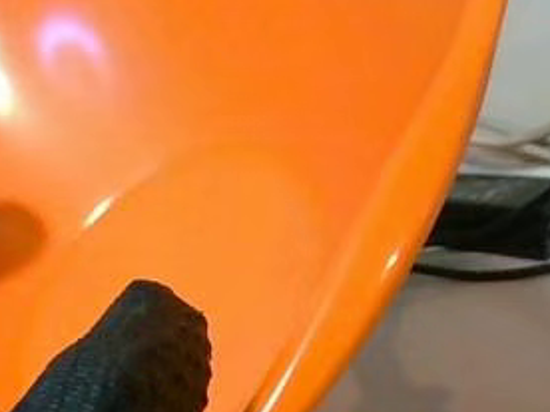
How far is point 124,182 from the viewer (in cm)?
23.2

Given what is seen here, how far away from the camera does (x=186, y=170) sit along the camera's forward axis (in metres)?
0.218

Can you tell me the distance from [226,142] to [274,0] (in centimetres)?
3.8

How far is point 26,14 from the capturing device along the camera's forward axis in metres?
0.246

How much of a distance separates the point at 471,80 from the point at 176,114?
129 mm

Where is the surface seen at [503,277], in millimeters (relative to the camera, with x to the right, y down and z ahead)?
(129, 40, 435)

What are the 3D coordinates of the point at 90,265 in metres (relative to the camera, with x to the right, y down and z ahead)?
(-0.050, 0.017, 0.221)

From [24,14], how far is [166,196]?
7.5 cm

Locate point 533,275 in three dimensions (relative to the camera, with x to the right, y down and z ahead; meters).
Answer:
(0.145, 0.039, 0.432)

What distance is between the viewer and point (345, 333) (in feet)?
0.313

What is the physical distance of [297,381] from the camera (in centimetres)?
9.4

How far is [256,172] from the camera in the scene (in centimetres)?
19.8

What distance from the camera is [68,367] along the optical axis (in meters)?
0.079

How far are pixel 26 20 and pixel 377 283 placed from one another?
0.183 metres

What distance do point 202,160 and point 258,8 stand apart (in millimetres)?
42

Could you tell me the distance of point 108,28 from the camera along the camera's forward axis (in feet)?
0.776

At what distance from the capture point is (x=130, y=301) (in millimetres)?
99
